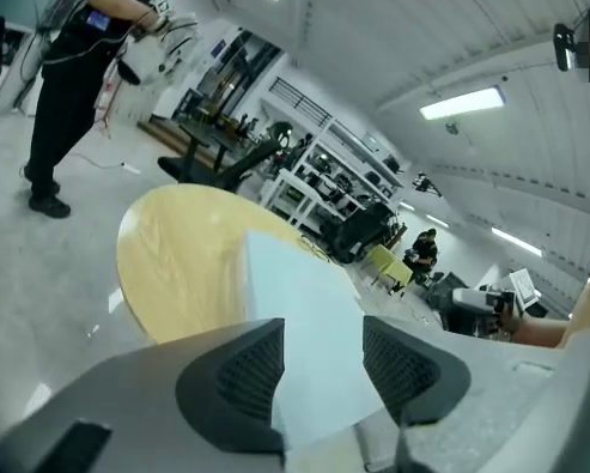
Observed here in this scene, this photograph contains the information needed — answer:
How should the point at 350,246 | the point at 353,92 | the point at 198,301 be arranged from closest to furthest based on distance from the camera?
the point at 198,301 < the point at 350,246 < the point at 353,92

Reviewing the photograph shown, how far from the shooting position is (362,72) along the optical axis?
7.217 feet

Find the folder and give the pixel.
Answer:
[306,315]

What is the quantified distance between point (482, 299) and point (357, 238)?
1.934 meters

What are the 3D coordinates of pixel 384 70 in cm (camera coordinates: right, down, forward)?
(121.3, -246.4, 182.5)

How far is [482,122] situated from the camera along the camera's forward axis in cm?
127.7

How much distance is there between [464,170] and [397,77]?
2174 mm

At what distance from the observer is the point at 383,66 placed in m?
1.769

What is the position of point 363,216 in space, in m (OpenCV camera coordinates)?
(0.792, -0.237, 1.995)

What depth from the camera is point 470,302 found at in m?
0.171

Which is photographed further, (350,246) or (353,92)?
(353,92)

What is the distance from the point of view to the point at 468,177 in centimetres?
228.4

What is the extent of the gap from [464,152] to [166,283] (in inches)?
148.41

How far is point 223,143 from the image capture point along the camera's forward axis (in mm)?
1483

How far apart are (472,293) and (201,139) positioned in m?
1.330

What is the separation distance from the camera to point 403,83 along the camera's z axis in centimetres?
180.8

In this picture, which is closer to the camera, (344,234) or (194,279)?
(194,279)

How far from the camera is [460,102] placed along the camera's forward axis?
1.090 meters
